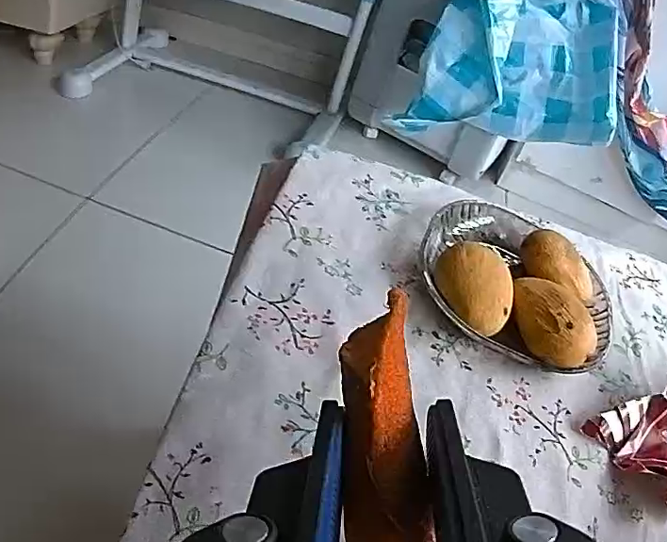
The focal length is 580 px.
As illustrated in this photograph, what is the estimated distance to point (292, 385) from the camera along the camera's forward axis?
29.2 cm

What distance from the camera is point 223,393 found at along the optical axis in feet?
0.923

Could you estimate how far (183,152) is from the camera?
3.959 feet

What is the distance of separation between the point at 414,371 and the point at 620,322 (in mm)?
197

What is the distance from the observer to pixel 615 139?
1225 millimetres

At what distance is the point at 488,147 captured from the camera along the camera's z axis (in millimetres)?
1265

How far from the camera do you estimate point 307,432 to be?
0.275 m

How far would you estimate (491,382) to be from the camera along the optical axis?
1.097 feet

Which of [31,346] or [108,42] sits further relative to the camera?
[108,42]

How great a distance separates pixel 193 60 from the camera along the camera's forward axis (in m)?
1.483

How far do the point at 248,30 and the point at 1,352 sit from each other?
107.9 cm

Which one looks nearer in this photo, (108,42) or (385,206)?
(385,206)

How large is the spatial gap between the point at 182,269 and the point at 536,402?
0.742 meters

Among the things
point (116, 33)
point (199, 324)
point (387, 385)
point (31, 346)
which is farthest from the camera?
point (116, 33)

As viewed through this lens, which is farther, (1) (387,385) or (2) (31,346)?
(2) (31,346)

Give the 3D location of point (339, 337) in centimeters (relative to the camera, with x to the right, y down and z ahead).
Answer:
(0.3, 3.8, 32.6)

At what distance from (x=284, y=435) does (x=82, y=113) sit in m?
1.179

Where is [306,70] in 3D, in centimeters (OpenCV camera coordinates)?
(-7.6, -52.9, 147.3)

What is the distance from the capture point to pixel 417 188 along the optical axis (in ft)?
1.507

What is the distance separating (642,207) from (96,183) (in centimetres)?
126.6

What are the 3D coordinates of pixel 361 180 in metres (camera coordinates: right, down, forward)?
(0.021, -0.069, 0.442)

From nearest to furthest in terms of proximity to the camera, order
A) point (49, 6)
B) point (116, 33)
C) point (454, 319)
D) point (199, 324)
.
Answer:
1. point (454, 319)
2. point (199, 324)
3. point (49, 6)
4. point (116, 33)

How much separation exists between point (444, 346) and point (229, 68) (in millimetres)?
1333
